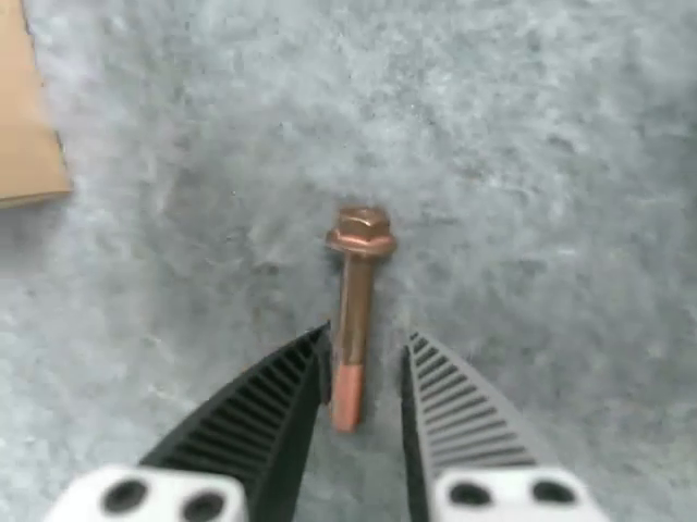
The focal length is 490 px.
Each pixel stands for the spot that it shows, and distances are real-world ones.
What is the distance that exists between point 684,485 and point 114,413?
20.7cm

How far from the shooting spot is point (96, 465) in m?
0.228

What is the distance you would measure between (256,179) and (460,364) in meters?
0.087

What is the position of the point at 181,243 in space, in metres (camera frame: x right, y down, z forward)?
(-0.060, -0.007, 0.176)

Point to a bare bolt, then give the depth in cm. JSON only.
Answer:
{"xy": [353, 294], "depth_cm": 14.3}

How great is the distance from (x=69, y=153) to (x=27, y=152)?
0.015 metres

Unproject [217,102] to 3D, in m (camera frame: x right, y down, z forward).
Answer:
(-0.041, -0.050, 0.155)

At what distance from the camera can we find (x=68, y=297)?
20.5 centimetres

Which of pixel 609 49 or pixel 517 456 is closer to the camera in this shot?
pixel 517 456

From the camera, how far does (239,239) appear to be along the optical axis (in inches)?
6.53

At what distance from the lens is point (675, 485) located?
0.430 ft

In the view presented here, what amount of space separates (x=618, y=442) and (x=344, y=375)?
0.253 ft

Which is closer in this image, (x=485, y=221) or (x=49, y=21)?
(x=485, y=221)

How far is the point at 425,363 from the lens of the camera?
11.2 cm

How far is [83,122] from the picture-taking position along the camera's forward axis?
17.9 centimetres

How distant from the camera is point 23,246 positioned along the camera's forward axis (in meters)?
0.208

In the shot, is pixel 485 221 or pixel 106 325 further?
pixel 106 325

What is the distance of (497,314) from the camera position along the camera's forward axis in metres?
0.138
